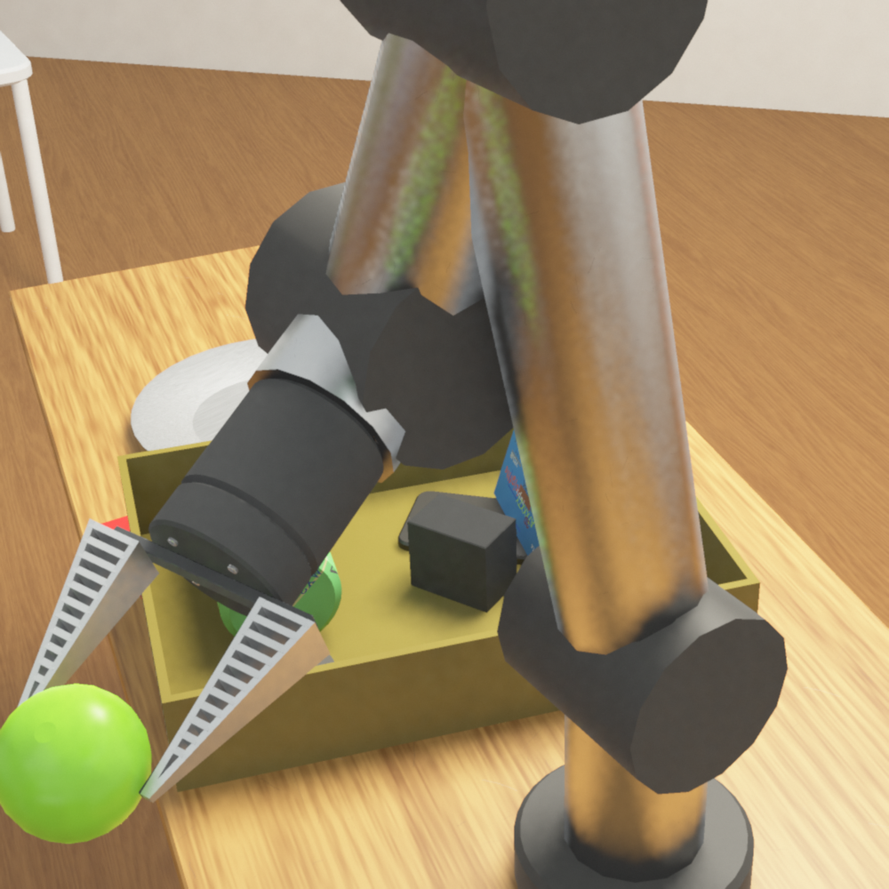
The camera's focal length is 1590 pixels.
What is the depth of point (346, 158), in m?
3.58
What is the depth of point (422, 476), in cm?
130.9
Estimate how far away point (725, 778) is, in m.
1.02
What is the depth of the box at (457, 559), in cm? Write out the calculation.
Physical size: about 7.2 cm
Endpoints: (445, 597), (476, 506)
Apparent size = sqrt((476 - 445)^2 + (597 - 506)^2) = 96 px
Distance = focal length * physical size / apparent size = 1590 * 7.2 / 96 = 119.2 cm
